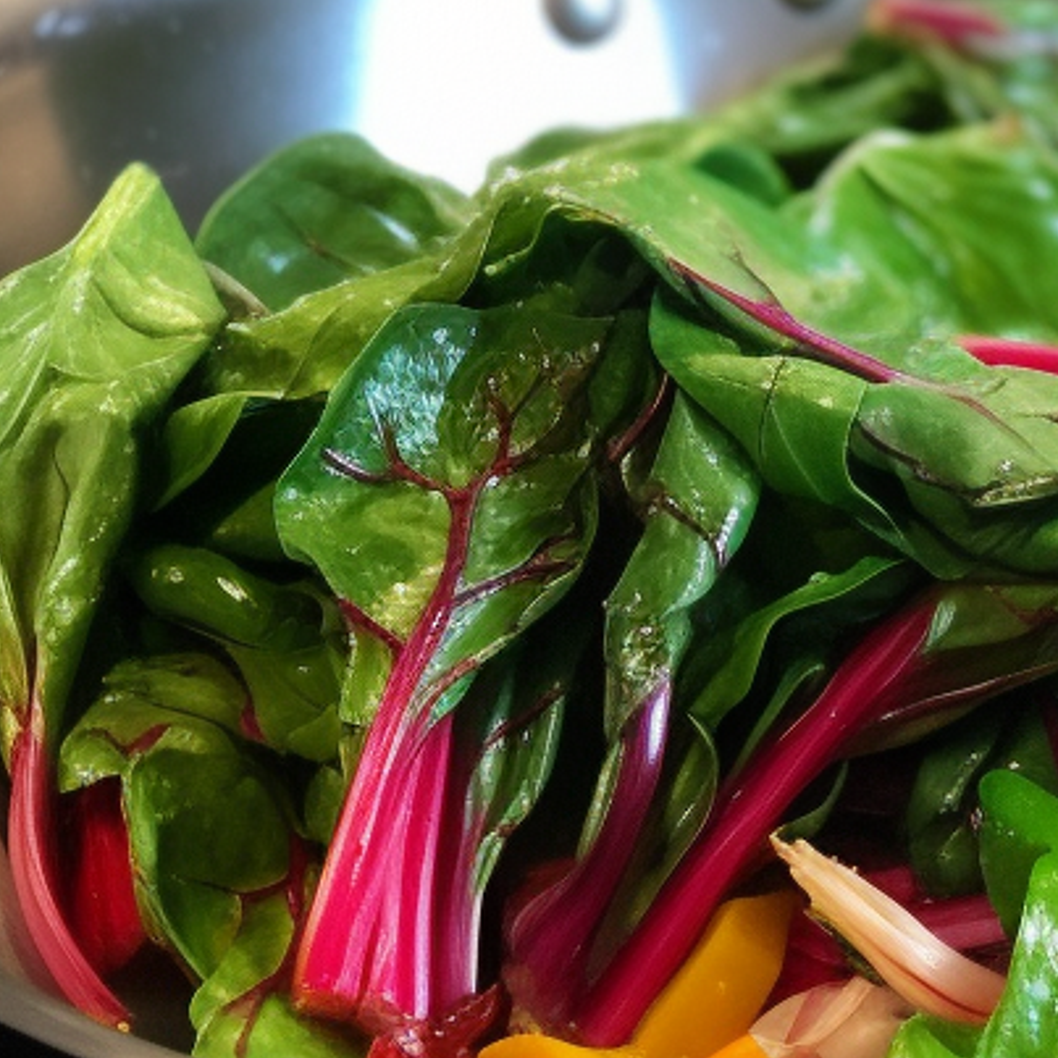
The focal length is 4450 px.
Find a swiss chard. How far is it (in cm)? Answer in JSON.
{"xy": [40, 497], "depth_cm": 53.4}
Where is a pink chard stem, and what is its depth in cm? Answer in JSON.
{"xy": [749, 820], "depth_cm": 51.0}
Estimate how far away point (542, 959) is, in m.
0.515
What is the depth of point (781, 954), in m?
0.509
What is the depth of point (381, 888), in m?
0.504
